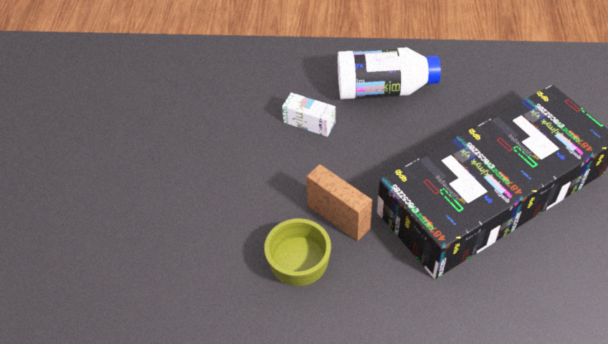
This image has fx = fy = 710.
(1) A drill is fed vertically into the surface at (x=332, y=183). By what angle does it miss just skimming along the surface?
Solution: About 90 degrees.
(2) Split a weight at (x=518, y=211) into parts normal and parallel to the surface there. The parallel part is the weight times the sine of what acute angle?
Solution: About 90 degrees.
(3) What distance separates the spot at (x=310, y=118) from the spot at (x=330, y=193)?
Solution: About 12.2 cm.
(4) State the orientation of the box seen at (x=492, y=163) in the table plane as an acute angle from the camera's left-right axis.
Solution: About 33 degrees.
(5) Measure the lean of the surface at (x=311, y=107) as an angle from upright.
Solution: About 90 degrees.
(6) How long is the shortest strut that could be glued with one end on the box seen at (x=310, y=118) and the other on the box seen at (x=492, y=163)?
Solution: About 10.9 cm.
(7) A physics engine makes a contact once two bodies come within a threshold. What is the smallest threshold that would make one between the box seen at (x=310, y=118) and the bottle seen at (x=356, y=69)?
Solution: About 2.2 cm.
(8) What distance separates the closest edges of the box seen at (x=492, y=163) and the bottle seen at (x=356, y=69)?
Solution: About 8.9 cm.
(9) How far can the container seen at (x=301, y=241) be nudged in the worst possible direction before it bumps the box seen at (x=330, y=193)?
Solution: About 2.2 cm.
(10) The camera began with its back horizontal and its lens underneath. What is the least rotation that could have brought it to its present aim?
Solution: About 38 degrees.
